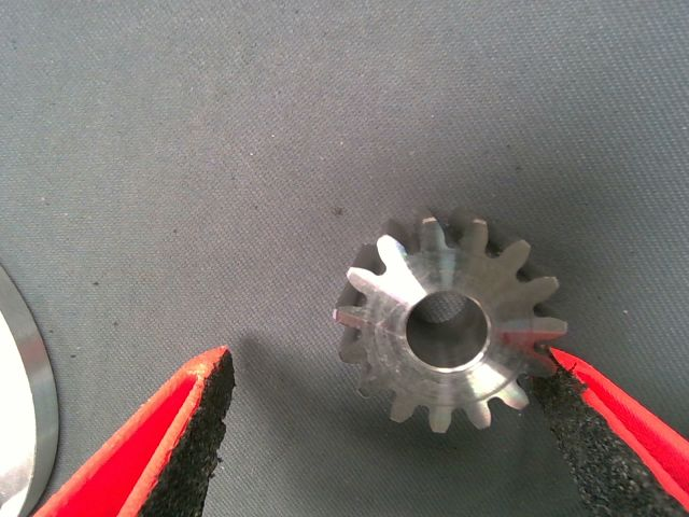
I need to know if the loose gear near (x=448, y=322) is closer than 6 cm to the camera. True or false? False
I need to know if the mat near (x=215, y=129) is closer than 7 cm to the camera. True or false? False
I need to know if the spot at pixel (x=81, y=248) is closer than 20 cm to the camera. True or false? True
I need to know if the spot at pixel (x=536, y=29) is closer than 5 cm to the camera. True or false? False
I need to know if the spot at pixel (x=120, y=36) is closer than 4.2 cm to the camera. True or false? False
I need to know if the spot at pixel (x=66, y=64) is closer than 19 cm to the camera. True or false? True
